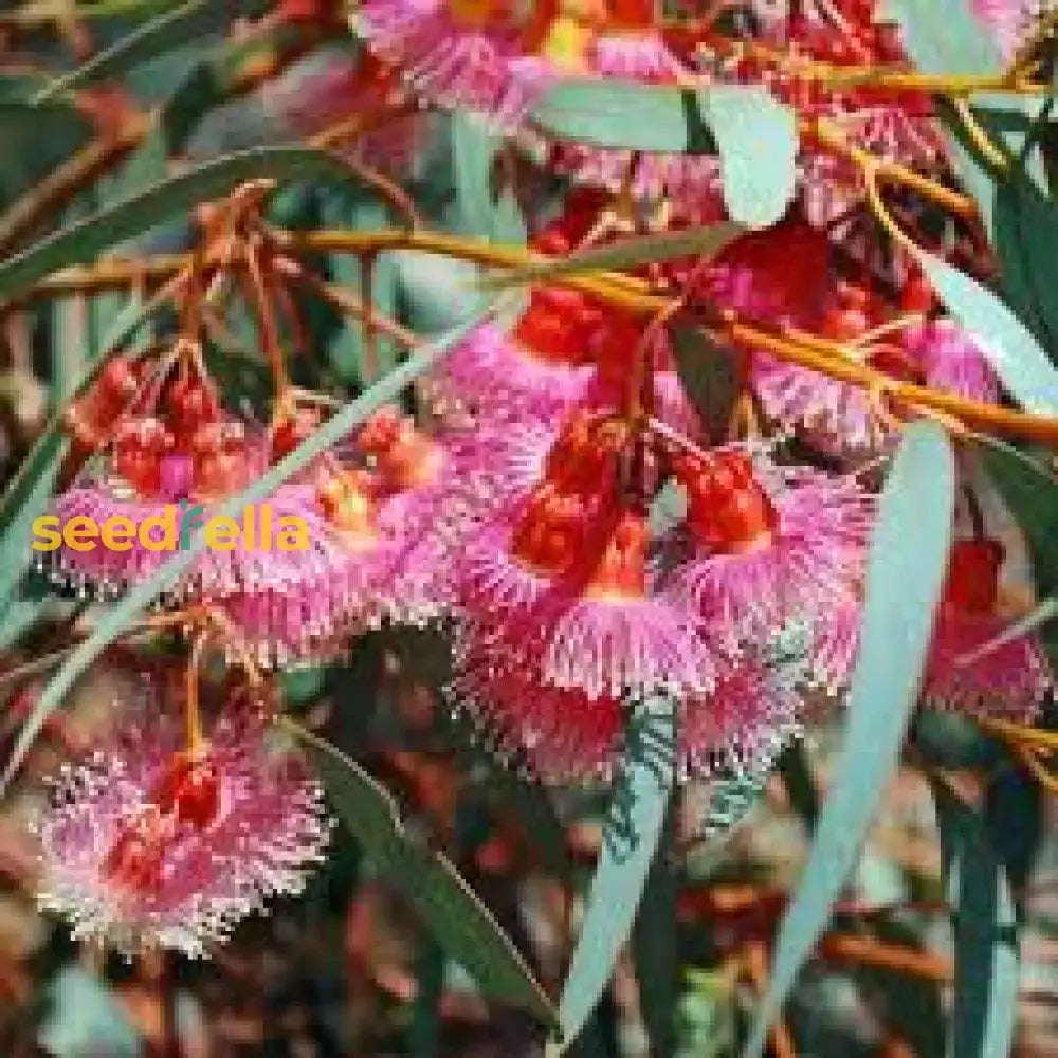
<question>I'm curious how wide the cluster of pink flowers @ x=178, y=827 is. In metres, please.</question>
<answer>0.048</answer>
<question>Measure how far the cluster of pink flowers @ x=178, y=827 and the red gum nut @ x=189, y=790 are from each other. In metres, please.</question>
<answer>0.009</answer>
